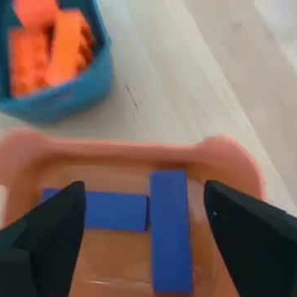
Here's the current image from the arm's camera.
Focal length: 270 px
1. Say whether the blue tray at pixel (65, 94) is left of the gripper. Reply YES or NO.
YES
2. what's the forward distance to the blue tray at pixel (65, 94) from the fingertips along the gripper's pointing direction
0.069 m
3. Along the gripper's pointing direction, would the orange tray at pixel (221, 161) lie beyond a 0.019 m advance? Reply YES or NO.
YES
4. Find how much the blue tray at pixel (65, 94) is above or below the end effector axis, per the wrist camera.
0.027 m up
